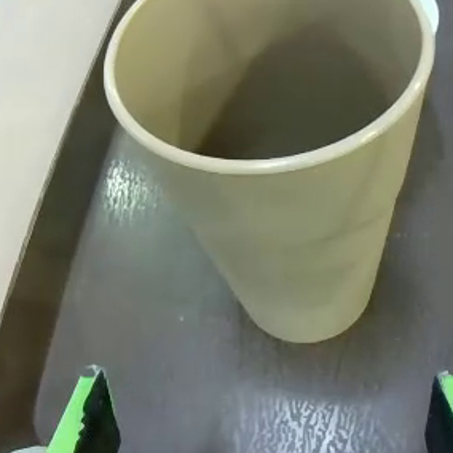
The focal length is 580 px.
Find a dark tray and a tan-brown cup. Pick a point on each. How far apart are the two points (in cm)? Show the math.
Dark tray: pixel (236, 413), depth ~ 25.7 cm
Tan-brown cup: pixel (265, 74), depth ~ 21.0 cm
Gap in the image plane ~ 14.3 cm
Depth gap = 25.7 - 21.0 = 4.7 cm
Total distance = sqrt(gap in the image plane**2 + depth gap**2) = sqrt(14.3**2 + 4.7**2) = 15.1 cm
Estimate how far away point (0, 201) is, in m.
0.35
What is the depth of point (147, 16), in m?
0.16
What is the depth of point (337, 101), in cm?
21.3
